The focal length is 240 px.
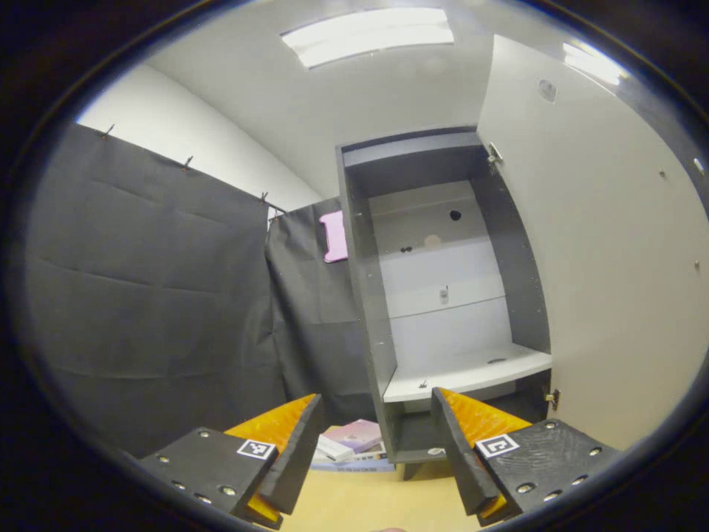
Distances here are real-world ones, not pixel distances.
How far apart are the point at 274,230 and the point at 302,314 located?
66.1 cm

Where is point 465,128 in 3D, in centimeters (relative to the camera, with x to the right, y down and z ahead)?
(28.8, -41.8, 47.8)

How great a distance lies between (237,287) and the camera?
1.082 metres

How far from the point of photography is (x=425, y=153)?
528 mm

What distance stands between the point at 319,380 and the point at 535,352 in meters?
0.938

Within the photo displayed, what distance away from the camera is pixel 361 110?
190.3cm

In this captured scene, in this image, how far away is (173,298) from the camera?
0.760m

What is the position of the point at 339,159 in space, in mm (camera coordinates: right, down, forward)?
(-43, -315, 558)

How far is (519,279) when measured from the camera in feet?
1.638

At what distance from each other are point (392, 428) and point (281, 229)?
1358mm

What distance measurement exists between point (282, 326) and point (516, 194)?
1.169 meters

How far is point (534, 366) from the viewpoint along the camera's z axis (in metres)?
0.327

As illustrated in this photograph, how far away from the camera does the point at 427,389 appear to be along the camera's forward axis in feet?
1.299

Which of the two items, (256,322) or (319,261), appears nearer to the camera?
(256,322)

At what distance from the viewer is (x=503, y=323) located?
0.614m

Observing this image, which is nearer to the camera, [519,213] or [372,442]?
[519,213]

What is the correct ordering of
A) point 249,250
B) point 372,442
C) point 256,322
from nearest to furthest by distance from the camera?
point 372,442, point 256,322, point 249,250

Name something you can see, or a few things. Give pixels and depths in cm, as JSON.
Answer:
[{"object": "dark cabinet", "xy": [439, 295], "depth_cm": 69.4}]
